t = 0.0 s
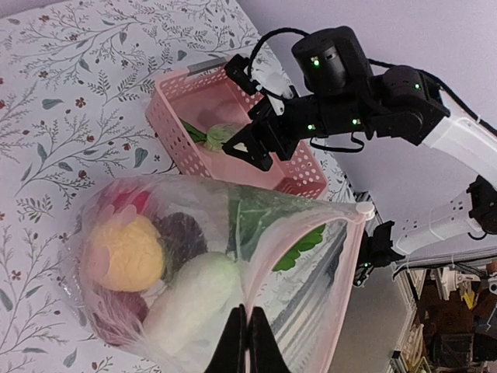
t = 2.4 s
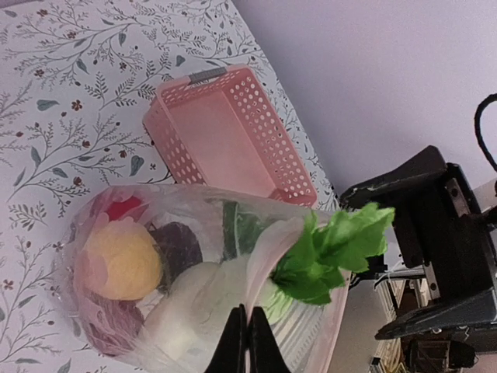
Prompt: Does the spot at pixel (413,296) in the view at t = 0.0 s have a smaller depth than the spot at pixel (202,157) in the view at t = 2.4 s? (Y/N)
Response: N

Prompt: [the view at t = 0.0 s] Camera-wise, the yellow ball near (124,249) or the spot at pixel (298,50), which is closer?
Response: the yellow ball near (124,249)

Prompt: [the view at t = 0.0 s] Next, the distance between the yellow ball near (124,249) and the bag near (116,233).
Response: 16 mm

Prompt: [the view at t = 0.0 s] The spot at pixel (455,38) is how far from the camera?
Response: 383 mm

